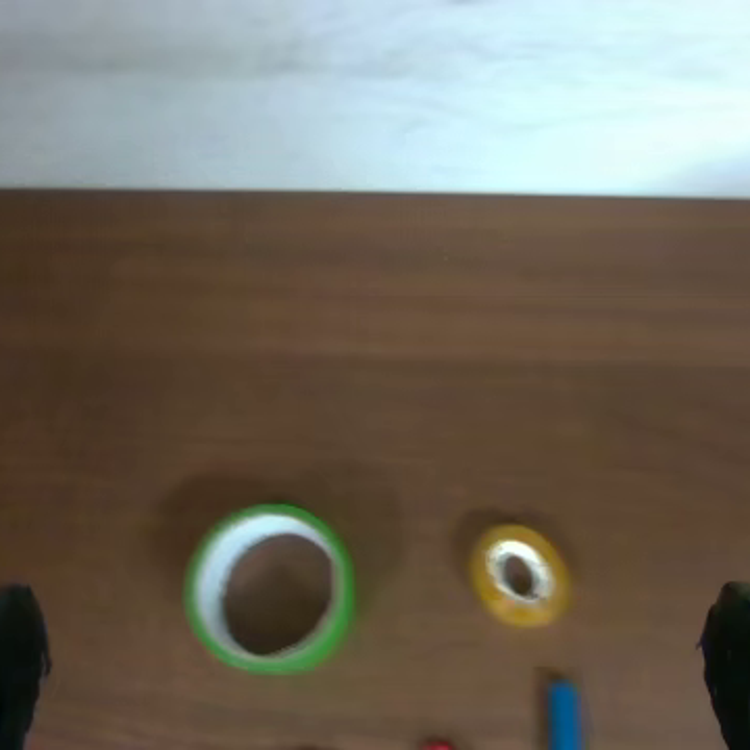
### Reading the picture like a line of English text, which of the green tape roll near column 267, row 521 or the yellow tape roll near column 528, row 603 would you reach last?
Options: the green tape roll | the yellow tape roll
the yellow tape roll

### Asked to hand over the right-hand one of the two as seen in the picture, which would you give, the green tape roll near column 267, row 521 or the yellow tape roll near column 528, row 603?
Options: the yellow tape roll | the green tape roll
the yellow tape roll

